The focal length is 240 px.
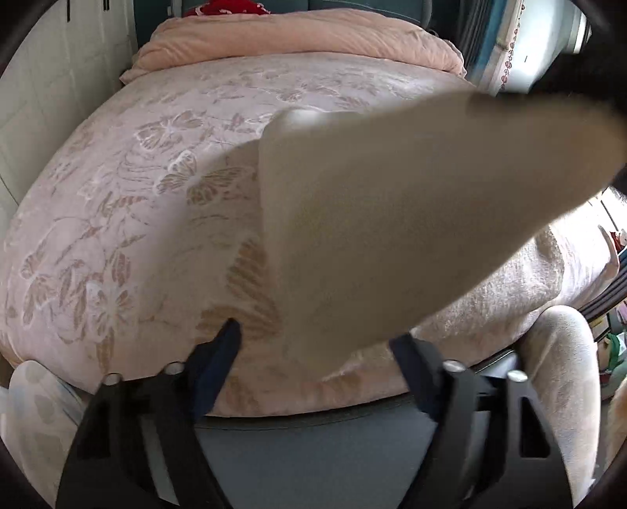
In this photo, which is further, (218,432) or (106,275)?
(106,275)

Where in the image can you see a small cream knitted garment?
[372,219]

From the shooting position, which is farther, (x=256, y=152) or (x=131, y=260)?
(x=256, y=152)

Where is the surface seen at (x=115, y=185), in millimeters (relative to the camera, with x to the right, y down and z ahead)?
(-248, -89, 216)

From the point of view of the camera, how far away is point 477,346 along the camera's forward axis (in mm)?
171

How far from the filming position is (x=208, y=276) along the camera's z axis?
0.559 feet

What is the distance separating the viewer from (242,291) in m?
0.167

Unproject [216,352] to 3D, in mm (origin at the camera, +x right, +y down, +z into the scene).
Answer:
(-37, 37, 83)

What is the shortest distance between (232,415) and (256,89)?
0.520 meters

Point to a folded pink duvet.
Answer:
(297, 35)

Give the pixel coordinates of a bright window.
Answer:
(549, 51)

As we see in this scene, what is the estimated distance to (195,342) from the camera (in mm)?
144

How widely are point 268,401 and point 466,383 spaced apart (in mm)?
123

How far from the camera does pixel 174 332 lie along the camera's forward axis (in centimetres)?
14.5

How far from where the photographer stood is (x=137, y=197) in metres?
0.208

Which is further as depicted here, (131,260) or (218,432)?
(131,260)

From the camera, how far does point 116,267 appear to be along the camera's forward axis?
16.1 cm

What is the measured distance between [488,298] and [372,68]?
79.6 cm

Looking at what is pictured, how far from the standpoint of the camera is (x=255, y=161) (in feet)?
0.823

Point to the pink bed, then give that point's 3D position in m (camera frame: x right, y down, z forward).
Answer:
(137, 188), at (-0.203, -0.079, 0.216)

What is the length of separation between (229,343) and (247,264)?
0.301 ft
